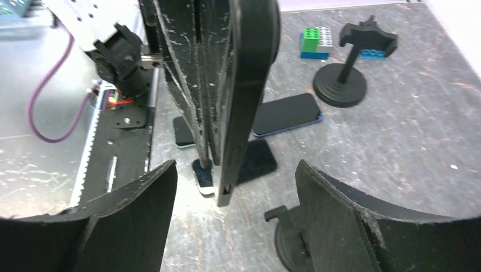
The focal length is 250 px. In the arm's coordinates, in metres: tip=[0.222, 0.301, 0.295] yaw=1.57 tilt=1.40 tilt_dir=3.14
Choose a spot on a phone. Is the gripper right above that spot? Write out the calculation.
Phone: at (291, 113)
Going straight down, the gripper lands at: (238, 232)
Offset right in the image ≈ 0.107 m
Offset up in the image ≈ 0.226 m
Image right, in the arm's axes = (cos(yaw), sin(yaw)) = (cos(1.57), sin(1.57)) = (0.001, 1.000)
Image up, in the arm's axes = (-sin(yaw), cos(yaw)) = (-1.000, 0.001)
Move = offset right × image right + offset up × image up = 0.107 × (0.001, 1.000) + 0.226 × (-1.000, 0.001) = (-0.226, 0.107) m
Goal = tip + move = (0.222, 0.301) + (-0.226, 0.107) = (-0.004, 0.408) m
Distance to move = √((-0.226)² + 0.107²) = 0.250 m
Lined up (within 0.02 m)? 0.250 ≥ 0.02, so no
